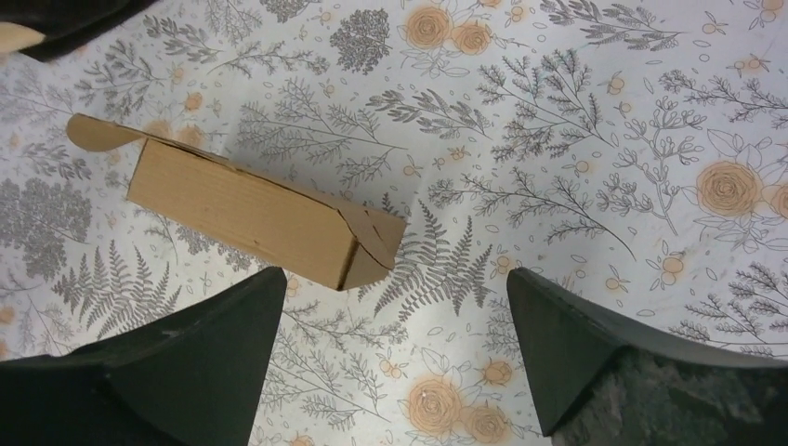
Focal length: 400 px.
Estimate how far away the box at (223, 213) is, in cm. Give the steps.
Physical size: about 5.1 cm
Opposite edges: (215, 239), (240, 167)
Size in the image = sqrt((240 - 215)^2 + (239 - 167)^2) = 76 px
Depth = focal length * physical size / size in the image = 400 * 5.1 / 76 = 26.8 cm
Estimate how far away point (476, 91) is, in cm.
33.1
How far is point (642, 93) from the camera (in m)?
0.300
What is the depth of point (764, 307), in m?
0.267
